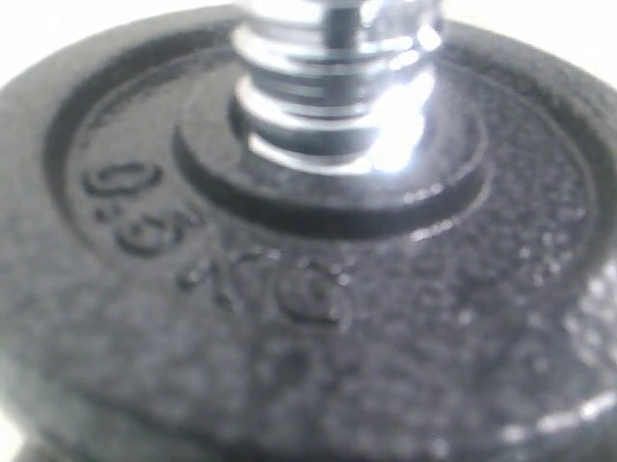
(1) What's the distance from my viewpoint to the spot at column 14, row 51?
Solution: about 22.2 cm
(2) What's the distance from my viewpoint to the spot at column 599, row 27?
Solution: about 18.1 cm
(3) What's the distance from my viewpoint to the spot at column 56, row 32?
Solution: about 21.6 cm
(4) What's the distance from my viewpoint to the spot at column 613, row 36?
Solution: about 18.1 cm
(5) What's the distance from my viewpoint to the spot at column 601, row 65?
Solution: about 18.2 cm
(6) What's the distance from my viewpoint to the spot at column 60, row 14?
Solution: about 21.4 cm
